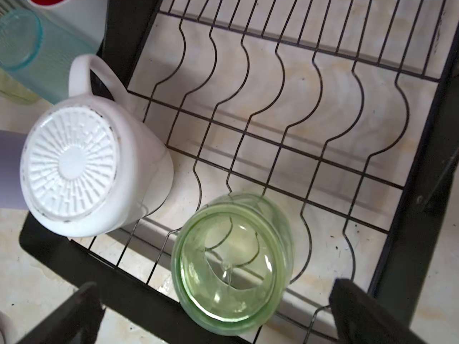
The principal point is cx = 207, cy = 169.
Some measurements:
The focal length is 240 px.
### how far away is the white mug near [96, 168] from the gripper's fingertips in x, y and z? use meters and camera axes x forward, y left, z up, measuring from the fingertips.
0.062, 0.078, 0.049

